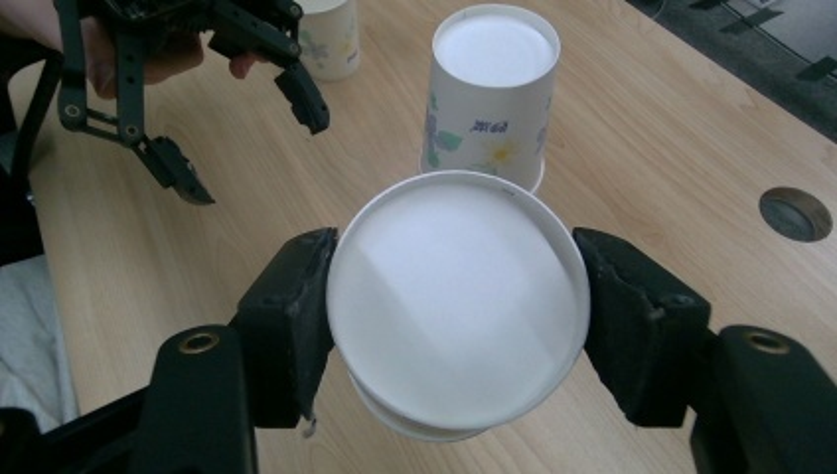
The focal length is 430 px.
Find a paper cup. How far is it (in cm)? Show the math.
Position in the image: (456, 293)
Edges: (404, 183), (512, 418)
Apparent size = √((512 - 404)² + (418 - 183)²) = 259 px
Actual size ≈ 5.1 cm
Distance from the camera = focal length × actual size / apparent size = 430 × 5.1 / 259 = 8.5 cm
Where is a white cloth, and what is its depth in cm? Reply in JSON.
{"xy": [36, 382], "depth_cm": 30.0}
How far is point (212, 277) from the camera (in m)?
0.328
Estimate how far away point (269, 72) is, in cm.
43.1
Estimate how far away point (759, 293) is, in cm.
30.2
